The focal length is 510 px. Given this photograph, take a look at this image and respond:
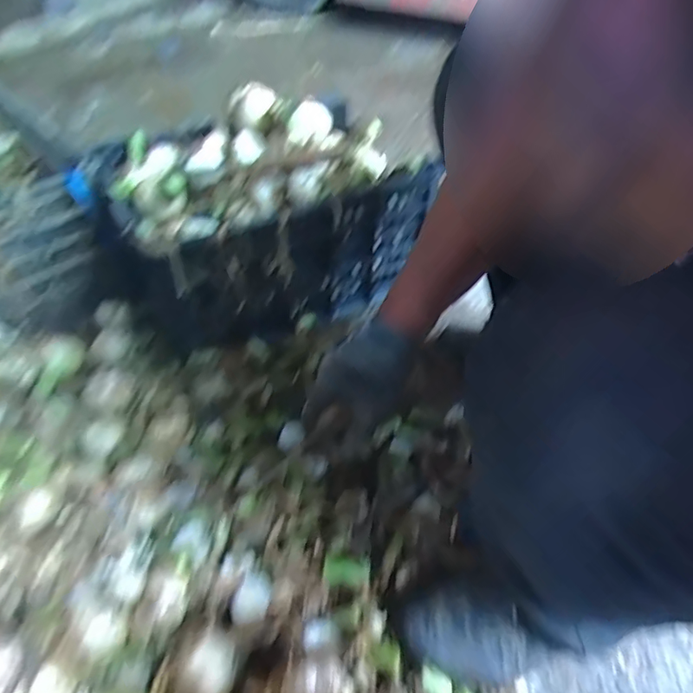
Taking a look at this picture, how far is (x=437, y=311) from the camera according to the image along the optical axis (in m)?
0.472

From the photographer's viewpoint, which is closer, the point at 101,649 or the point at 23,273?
the point at 101,649

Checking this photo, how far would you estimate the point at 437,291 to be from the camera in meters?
0.466

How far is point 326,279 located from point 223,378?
0.703 ft

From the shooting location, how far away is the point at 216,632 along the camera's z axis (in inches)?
18.85

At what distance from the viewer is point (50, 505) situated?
47.7cm

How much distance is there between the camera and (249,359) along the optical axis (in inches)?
29.58

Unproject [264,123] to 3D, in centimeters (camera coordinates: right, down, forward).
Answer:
(-11.7, -32.0, 73.3)

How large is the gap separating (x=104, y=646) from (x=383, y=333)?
1.279 ft

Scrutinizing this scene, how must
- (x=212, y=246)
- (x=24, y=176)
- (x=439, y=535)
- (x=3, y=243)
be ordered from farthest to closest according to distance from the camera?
(x=24, y=176), (x=3, y=243), (x=212, y=246), (x=439, y=535)

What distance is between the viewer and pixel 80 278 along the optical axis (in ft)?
2.562

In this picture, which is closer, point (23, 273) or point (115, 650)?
point (115, 650)

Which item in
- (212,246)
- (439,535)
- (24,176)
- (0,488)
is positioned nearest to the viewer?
(0,488)

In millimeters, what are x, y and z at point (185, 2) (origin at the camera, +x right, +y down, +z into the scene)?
(-687, -1472, 2188)

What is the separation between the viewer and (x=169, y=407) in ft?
2.172

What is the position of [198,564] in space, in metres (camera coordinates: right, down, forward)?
(-0.149, 0.219, 0.516)

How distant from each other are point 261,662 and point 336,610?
0.276 feet

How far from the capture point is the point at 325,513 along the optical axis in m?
0.601

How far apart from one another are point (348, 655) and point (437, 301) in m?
0.335

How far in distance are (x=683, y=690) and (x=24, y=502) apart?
648mm

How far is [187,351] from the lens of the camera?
71.1 centimetres

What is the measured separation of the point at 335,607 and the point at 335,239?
468 mm

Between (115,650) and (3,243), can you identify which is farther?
(3,243)
